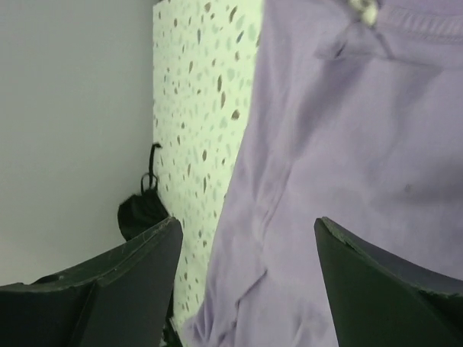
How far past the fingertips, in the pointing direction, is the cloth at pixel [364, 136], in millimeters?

Along the tool axis, the cloth at pixel [364, 136] sits beyond the tool tip by 63 mm.

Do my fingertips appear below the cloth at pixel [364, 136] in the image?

Yes.

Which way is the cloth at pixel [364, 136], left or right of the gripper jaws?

Measured against the claw, the cloth at pixel [364, 136] lies right.

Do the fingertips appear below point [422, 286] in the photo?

No.

